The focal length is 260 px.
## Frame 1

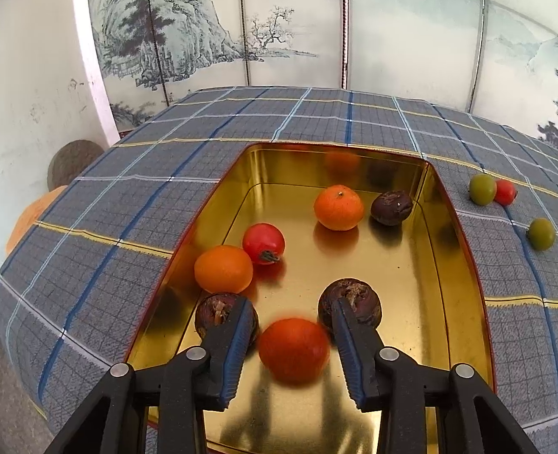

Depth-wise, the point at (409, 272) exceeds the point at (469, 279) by 5.8 centimeters.
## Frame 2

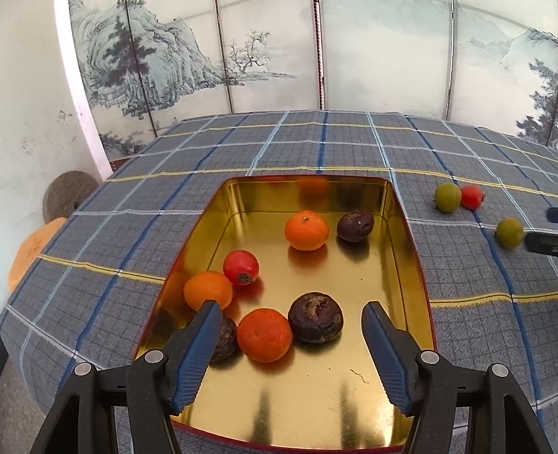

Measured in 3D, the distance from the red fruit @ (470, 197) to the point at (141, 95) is 151.0 centimeters.
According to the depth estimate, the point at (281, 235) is 27.0 centimeters from the camera.
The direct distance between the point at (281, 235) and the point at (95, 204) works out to 35.9 centimeters.
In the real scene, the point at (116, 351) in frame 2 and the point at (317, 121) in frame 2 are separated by 55.9 centimeters, point to point.
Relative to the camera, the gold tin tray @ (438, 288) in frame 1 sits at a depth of 16.4 centimeters.
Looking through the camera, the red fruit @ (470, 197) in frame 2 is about 25.8 centimeters away.
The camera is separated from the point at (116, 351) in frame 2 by 17.7 centimeters.
